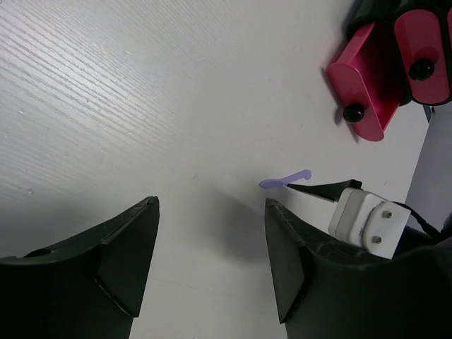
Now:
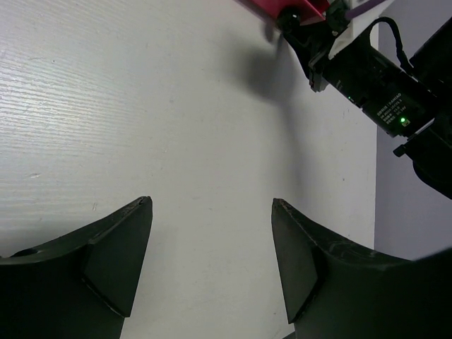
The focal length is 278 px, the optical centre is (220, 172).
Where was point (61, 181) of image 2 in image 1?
[184, 148]
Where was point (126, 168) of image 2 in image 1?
[224, 159]
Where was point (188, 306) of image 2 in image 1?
[216, 291]
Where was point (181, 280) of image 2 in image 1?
[221, 266]
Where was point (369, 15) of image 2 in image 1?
moved
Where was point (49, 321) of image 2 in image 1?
on the gripper
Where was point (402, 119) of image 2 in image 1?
moved
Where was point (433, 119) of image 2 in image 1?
moved
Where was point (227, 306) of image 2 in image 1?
[241, 309]
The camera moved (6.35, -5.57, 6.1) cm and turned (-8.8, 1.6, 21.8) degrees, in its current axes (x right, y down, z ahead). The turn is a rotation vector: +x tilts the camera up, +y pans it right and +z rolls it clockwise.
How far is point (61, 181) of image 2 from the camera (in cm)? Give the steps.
Match in image 1: (184, 148)
Lens distortion: small
Corrected for the turn = (184, 148) rotated by (8.8, -1.6, -21.8) degrees = (161, 122)
Shift in x = 161 - 61 = 100 px
Pixels from centre = 161 - 220 = -59 px
Depth = (focal length · move right - pixels from centre · move ahead) / shift = (278 · 6.35 - (-59) · 6.1) / 100 = (1765.3 - (-359.9)) / 100 = 2125.2 / 100 = 21.3 cm
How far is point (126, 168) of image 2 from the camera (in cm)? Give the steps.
Match in image 1: (224, 159)
Lens distortion: small
Corrected for the turn = (224, 159) rotated by (8.8, -1.6, -21.8) degrees = (203, 117)
Shift in x = 203 - 126 = 77 px
Pixels from centre = 203 - 220 = -17 px
Depth = (focal length · move right - pixels from centre · move ahead) / shift = (278 · 6.35 - (-17) · 6.1) / 77 = (1765.3 - (-103.7)) / 77 = 1869 / 77 = 24.3 cm
